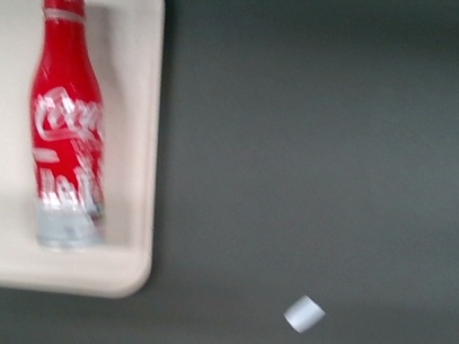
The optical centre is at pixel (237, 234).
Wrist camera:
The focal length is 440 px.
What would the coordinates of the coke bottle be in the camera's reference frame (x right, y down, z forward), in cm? (-12.1, -9.2, 30.6)
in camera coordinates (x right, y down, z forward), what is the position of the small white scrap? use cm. (5.9, 7.0, 38.8)
